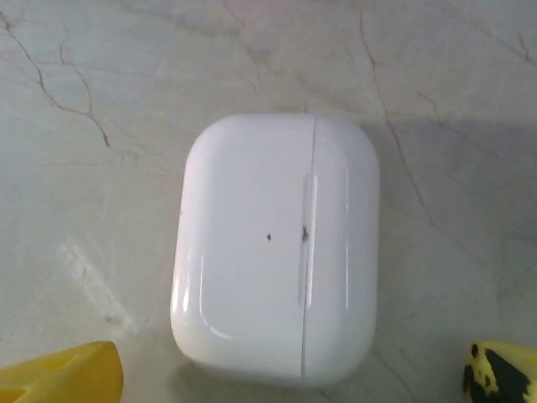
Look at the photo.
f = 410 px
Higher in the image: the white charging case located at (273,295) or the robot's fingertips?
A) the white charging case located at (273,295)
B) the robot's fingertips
A
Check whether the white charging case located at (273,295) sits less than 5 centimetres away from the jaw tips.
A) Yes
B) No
A
